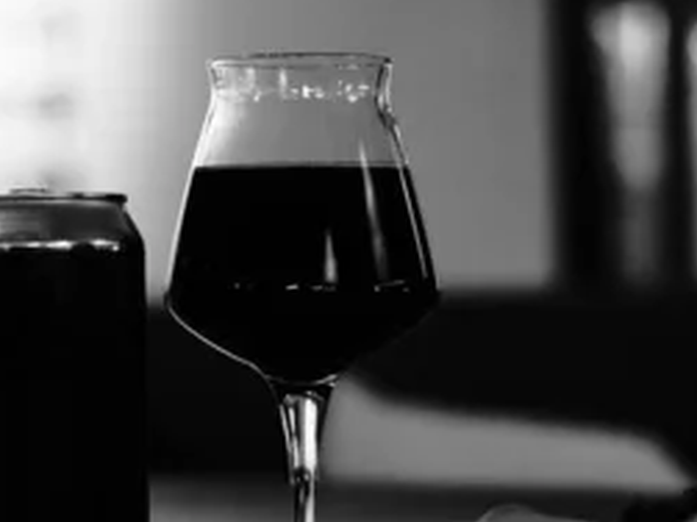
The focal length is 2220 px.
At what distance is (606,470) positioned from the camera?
7.97ft

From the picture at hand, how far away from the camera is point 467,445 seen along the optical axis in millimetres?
2599

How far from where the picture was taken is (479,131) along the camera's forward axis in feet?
12.8

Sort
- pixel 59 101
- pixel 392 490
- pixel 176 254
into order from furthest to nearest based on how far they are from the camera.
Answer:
1. pixel 59 101
2. pixel 392 490
3. pixel 176 254

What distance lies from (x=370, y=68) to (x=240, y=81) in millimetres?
58

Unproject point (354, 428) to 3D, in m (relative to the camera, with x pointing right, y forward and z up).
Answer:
(0.01, 2.74, -0.21)

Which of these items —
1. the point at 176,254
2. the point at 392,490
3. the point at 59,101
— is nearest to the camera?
the point at 176,254

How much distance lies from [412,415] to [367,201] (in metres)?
1.70

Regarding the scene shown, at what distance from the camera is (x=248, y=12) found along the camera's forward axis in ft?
13.4

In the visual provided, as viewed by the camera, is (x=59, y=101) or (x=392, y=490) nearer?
(x=392, y=490)

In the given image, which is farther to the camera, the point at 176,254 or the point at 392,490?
the point at 392,490

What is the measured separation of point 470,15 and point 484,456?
143 centimetres

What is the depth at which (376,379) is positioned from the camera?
2.67 m

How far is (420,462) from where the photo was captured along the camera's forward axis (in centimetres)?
267

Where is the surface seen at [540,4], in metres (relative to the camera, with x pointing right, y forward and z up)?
(0.33, 3.89, 0.45)

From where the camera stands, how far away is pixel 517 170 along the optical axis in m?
3.90

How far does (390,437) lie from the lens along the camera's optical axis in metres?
2.70

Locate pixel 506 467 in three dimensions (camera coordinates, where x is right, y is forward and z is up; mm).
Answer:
(185, 2588, -241)

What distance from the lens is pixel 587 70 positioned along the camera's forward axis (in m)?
3.99

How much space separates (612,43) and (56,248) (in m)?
3.31

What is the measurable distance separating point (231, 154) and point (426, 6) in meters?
2.96

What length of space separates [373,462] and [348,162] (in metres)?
1.78
